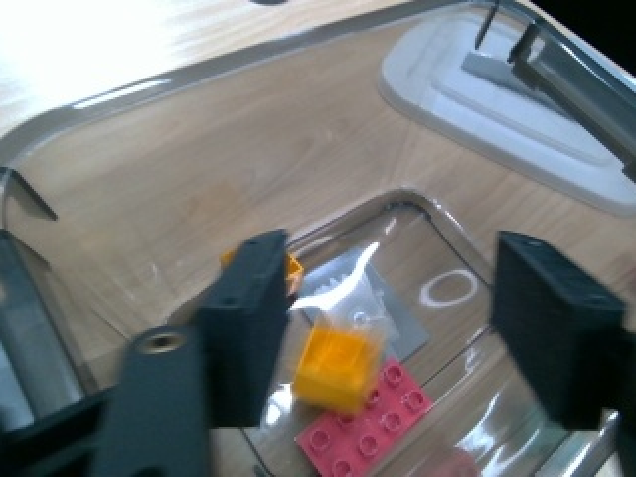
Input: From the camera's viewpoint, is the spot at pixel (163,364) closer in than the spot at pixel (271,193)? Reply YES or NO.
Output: YES
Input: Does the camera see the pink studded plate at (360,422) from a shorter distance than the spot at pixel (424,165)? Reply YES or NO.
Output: YES
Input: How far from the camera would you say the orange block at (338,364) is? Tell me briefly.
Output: From the lens, the orange block at (338,364) is about 7.9 in away.
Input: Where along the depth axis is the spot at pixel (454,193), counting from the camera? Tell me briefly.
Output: From the viewpoint of this photo, the spot at pixel (454,193) is 11.9 in away.
